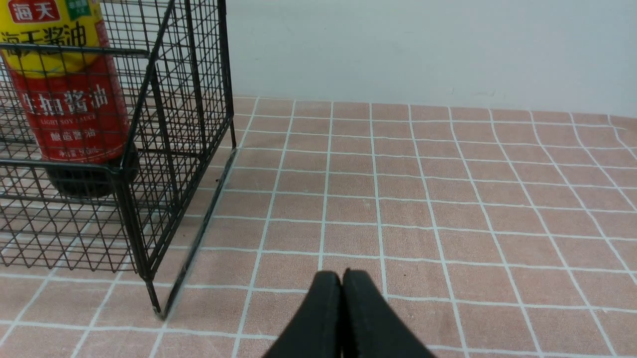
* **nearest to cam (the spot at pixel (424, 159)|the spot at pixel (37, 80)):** The spot at pixel (37, 80)
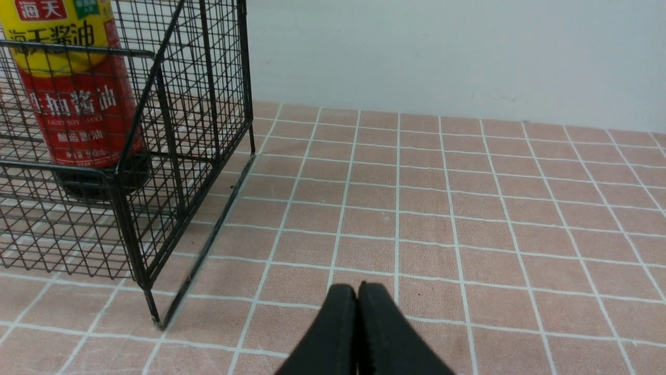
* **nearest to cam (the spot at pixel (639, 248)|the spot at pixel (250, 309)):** The spot at pixel (250, 309)
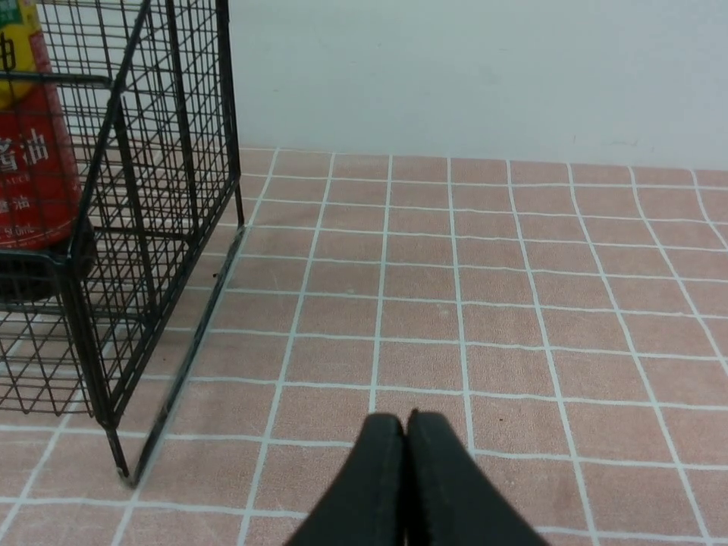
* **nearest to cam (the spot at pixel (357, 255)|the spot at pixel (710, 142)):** The spot at pixel (357, 255)
